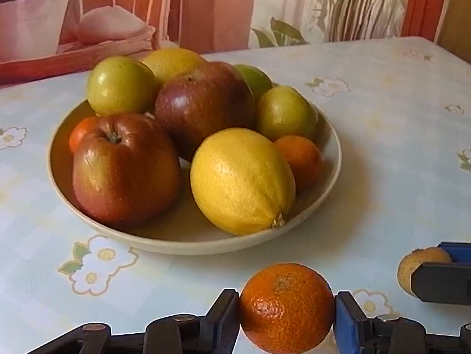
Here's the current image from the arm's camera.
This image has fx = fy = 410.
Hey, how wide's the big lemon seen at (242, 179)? 5.2 cm.
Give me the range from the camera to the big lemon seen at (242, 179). 19.8 cm.
